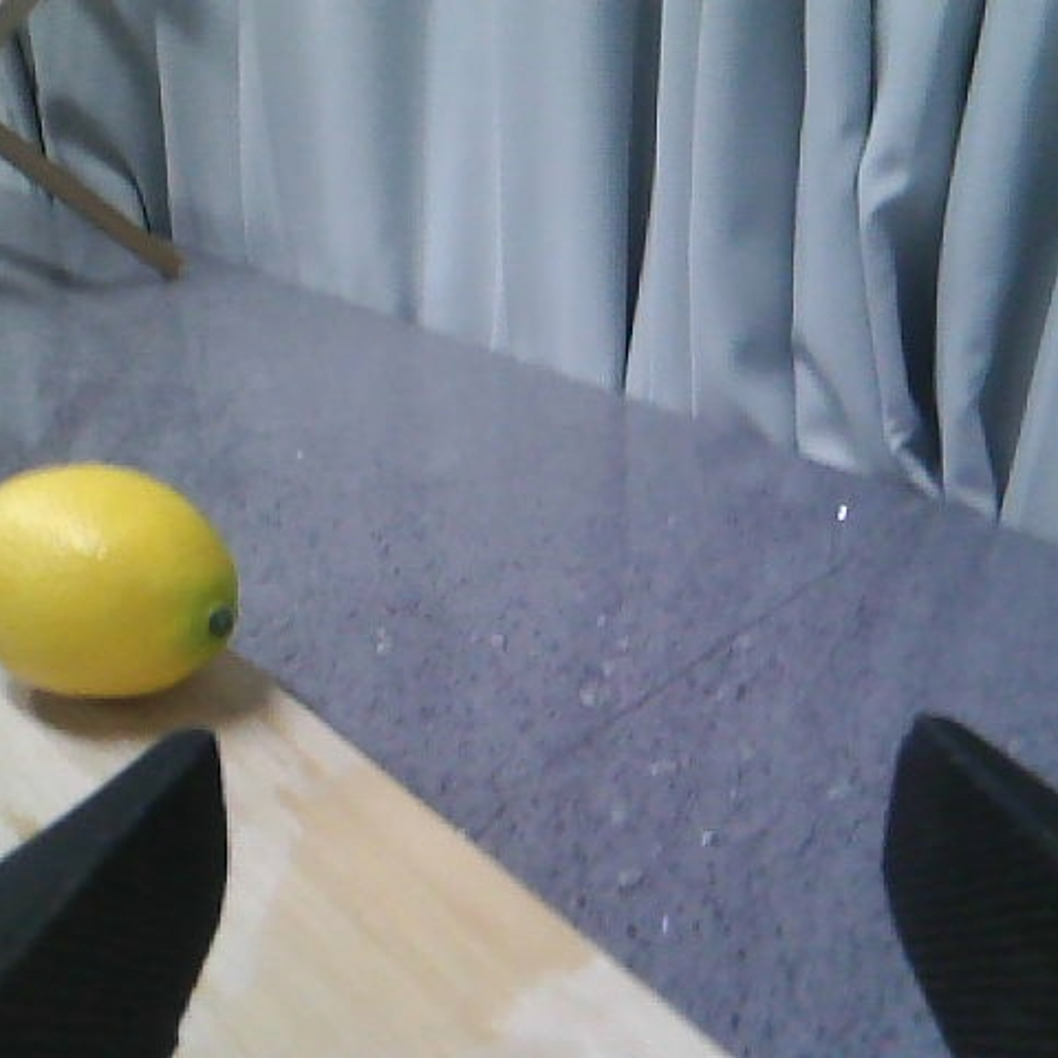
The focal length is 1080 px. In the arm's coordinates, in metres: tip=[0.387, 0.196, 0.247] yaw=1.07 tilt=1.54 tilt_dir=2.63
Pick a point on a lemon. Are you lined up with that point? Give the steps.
Lemon: at (89, 578)
Going straight down, the gripper lands: below the picture
Gap right in the picture ≈ -0.119 m
Gap up in the picture ≈ 0.158 m
Picture right, in the arm's axes = (cos(yaw), sin(yaw)) = (cos(1.07), sin(1.07)) = (0.480, 0.877)
Picture up, in the arm's axes = (-sin(yaw), cos(yaw)) = (-0.877, 0.480)
Move = gap right · picture right + gap up · picture up = -0.119 · (0.480, 0.877) + 0.158 · (-0.877, 0.480) = (-0.196, -0.029) m
Target = tip + move = (0.387, 0.196) + (-0.196, -0.029) = (0.191, 0.167) m
Length of the move = √((-0.196)² + (-0.029)²) = 0.198 m
Lined up (within 0.02 m)? 0.198 ≥ 0.02, so no
